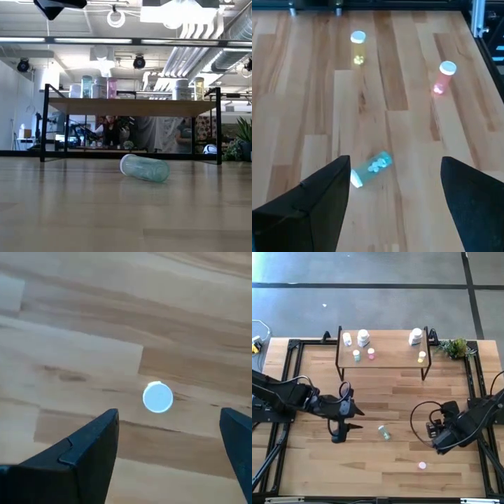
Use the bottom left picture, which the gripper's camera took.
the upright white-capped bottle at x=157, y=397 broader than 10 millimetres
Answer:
yes
